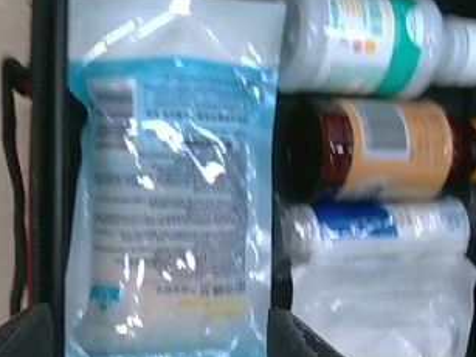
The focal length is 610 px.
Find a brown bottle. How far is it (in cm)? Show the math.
Pixel: (348, 149)
Opposite edges: (393, 103), (393, 199)
Size in pixels = 199 - 103 = 96 px
Actual size ≈ 4.1 cm
Depth = focal length · actual size / size in pixels = 610 · 4.1 / 96 = 26.1 cm
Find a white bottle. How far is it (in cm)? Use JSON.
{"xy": [355, 41], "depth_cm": 24.2}
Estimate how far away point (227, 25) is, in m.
0.251
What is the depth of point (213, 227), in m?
0.256
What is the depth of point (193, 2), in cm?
24.9
